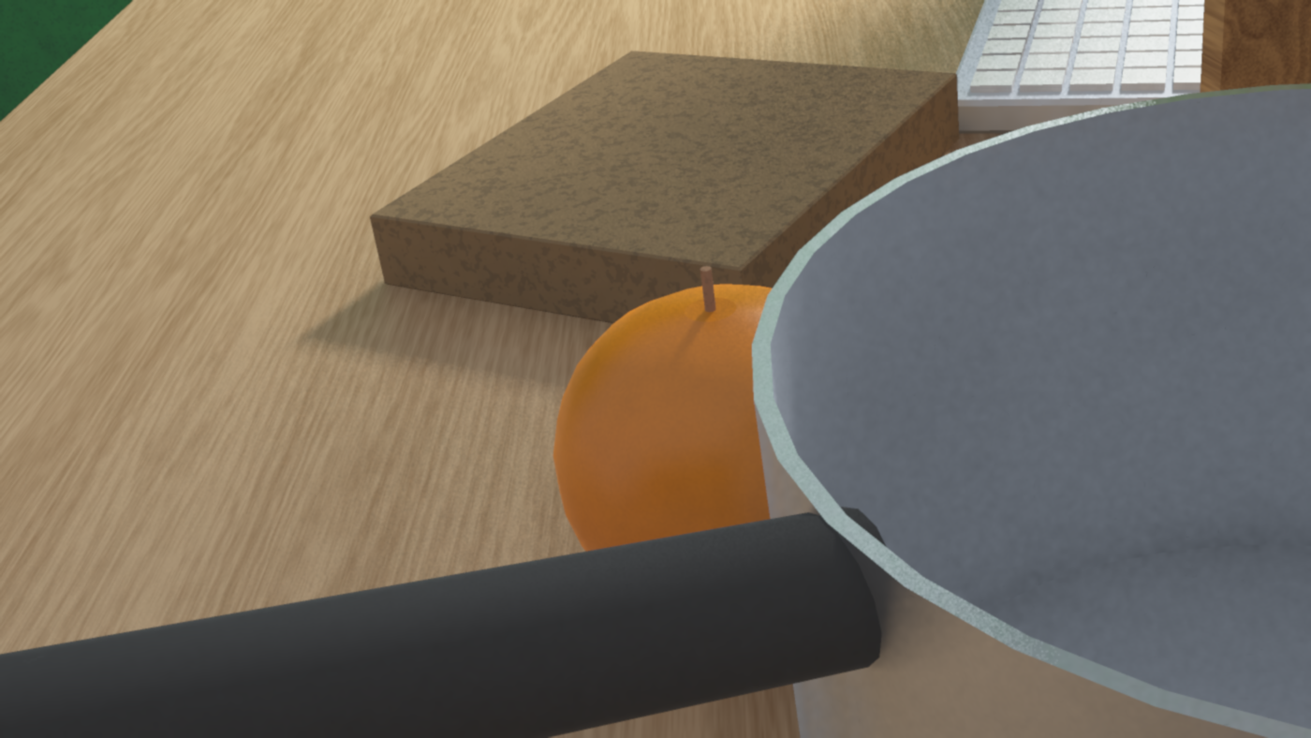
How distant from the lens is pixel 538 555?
1.353 feet

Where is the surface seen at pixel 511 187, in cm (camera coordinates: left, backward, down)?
(5.1, -56.2, -6.4)

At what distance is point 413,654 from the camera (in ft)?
0.605

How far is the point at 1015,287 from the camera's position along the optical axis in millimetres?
333

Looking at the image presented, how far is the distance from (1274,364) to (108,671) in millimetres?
266

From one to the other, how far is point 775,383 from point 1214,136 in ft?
0.420

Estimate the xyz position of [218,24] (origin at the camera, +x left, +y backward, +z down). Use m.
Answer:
(0.249, -0.906, -0.196)

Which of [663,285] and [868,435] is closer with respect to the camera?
[868,435]

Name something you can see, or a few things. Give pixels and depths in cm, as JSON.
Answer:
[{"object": "box", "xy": [663, 181], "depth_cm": 55.0}]

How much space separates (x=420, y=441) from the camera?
1.544ft

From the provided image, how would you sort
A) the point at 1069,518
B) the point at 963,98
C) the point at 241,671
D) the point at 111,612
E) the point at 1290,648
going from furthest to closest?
the point at 963,98
the point at 111,612
the point at 1069,518
the point at 1290,648
the point at 241,671

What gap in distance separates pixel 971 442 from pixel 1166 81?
325mm

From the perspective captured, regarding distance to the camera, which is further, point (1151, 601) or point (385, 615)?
point (1151, 601)

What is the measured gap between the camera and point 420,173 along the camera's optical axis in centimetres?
66.2

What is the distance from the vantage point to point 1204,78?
0.540 meters

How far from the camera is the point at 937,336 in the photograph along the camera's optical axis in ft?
1.066

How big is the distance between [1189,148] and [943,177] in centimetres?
5.8

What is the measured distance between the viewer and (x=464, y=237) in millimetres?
537
